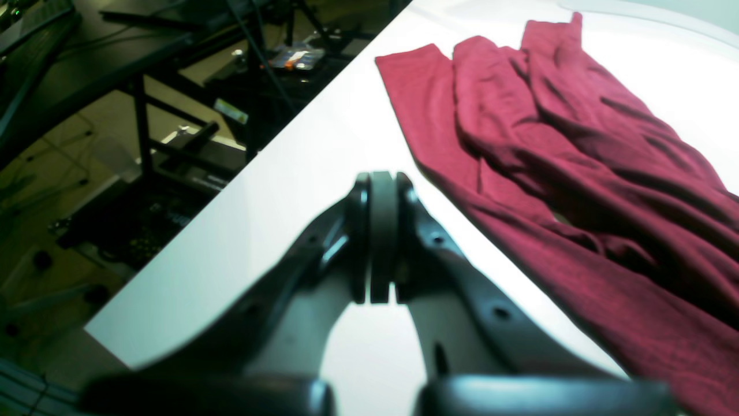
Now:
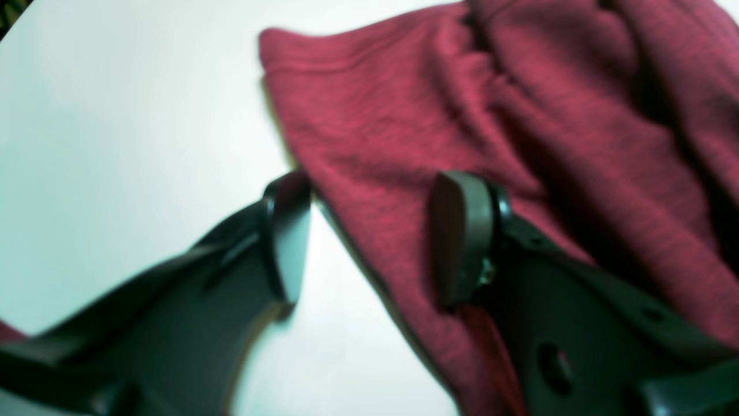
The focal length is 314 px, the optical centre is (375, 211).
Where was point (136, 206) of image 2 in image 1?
[408, 167]
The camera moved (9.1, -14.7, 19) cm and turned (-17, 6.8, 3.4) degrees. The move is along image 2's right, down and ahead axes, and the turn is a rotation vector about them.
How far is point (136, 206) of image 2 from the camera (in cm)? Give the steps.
Match in image 1: (408, 167)
Lens distortion: small
With the camera's turn undone = (408, 167) rotated by (17, -6.8, -3.4) degrees = (366, 64)
Shift in x = 366 − 136 = 230 px
Pixels from centre = 366 − 375 = -9 px
Depth = (focal length × move right − pixels from centre × move ahead) / shift = (314 × 9.1 − (-9) × 19) / 230 = (2857.4 − (-171)) / 230 = 3028.4 / 230 = 13.2 cm
